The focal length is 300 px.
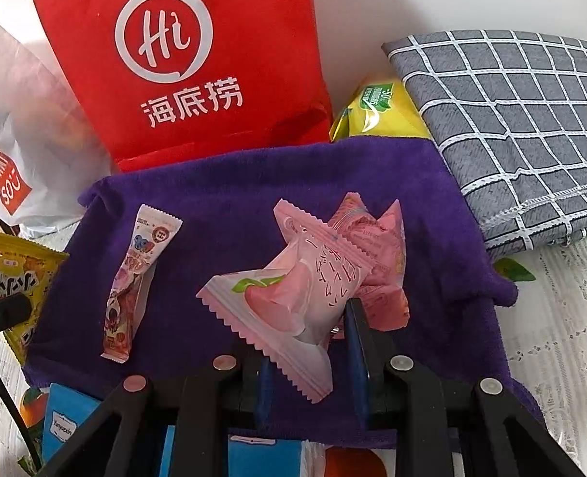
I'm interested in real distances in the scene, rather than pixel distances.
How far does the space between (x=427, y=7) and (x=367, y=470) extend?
16.21 inches

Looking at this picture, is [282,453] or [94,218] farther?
[94,218]

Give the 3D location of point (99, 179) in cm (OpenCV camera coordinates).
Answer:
(-22.3, -6.5, 28.3)

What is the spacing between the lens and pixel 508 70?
0.668ft

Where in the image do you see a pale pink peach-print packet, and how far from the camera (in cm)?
(293,289), 10.2 cm

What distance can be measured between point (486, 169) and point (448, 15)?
220 millimetres

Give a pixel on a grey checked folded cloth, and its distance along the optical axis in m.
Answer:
[535, 128], 0.188 m

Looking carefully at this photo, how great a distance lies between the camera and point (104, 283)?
229 millimetres

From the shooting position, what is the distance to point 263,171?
0.247 m

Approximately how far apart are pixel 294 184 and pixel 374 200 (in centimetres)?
6.9

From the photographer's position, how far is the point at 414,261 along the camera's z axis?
18.3 centimetres

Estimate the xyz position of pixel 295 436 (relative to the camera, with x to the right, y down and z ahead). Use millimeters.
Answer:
(-1, 77, 97)

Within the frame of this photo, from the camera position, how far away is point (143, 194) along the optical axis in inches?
10.74

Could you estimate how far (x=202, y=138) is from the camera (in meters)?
0.247

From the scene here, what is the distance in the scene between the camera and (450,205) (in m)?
0.174

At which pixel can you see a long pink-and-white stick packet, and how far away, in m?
(135, 284), 0.194 m

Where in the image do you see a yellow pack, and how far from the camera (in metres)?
(375, 105), 0.234 metres

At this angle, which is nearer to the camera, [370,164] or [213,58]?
[213,58]

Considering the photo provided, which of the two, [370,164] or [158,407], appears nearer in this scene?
[158,407]

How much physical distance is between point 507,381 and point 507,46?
0.313m

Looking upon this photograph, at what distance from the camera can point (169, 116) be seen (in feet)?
0.746
